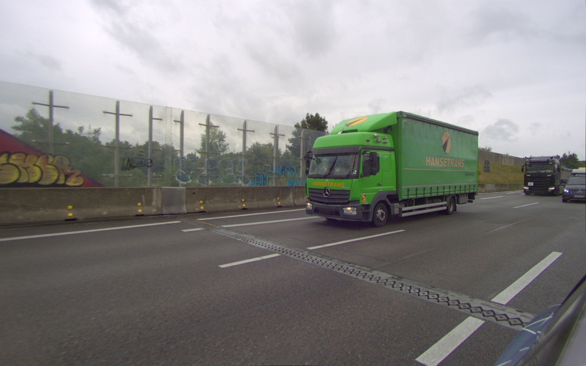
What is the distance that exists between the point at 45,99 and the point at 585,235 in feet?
54.4

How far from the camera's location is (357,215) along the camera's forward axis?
29.7 feet

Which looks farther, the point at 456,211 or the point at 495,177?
the point at 495,177

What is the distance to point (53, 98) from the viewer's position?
33.5 ft

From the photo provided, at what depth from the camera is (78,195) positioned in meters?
9.74

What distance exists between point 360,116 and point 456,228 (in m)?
4.62

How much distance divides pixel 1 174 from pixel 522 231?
51.6ft

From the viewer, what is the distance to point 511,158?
75.9 meters

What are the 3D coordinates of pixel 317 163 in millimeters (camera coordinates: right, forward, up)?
(1002, 10651, 545)

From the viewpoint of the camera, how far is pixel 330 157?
11.4 metres

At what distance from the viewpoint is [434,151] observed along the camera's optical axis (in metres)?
11.6

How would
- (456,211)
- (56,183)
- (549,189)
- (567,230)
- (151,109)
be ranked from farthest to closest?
(549,189), (456,211), (151,109), (56,183), (567,230)

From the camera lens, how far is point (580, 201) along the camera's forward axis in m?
20.3

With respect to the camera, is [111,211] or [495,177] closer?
[111,211]

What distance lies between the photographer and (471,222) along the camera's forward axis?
10599 millimetres

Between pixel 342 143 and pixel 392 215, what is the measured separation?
2.91 meters

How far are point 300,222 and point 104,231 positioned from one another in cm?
576

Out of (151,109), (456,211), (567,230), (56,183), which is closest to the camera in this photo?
(567,230)

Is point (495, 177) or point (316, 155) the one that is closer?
point (316, 155)

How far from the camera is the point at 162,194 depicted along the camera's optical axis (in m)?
11.4

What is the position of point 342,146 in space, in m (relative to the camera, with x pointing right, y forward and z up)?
(1.71, 9.73, 1.01)

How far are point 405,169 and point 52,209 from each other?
11.3 m

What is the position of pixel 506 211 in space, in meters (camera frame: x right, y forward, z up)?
(10.05, 14.01, -1.44)
